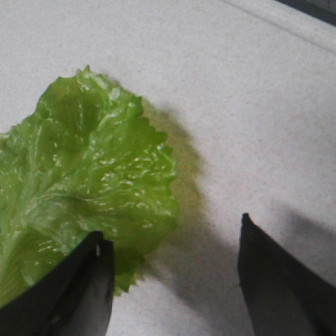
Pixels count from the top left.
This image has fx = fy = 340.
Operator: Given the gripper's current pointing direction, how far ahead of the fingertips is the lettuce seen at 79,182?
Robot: 36 millimetres
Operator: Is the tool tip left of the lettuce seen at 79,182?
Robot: Nope
